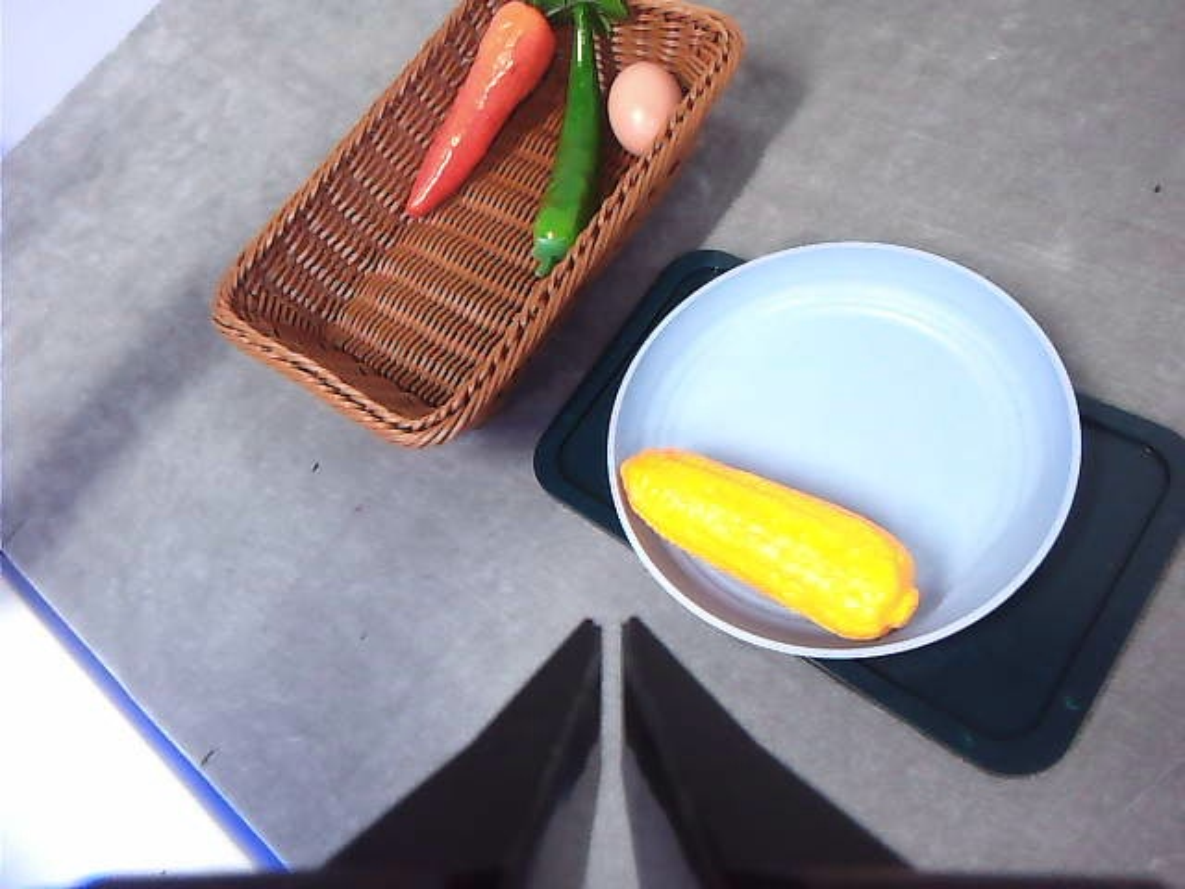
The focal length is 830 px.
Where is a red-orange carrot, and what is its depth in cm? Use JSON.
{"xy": [478, 102], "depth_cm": 49.5}
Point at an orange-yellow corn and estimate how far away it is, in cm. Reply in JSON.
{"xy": [769, 541], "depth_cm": 33.5}
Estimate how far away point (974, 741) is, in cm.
32.3
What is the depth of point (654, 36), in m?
0.48
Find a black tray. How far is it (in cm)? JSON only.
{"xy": [1037, 695], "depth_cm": 32.6}
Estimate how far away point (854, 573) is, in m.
0.32
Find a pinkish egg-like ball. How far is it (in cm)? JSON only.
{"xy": [643, 104], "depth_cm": 46.2}
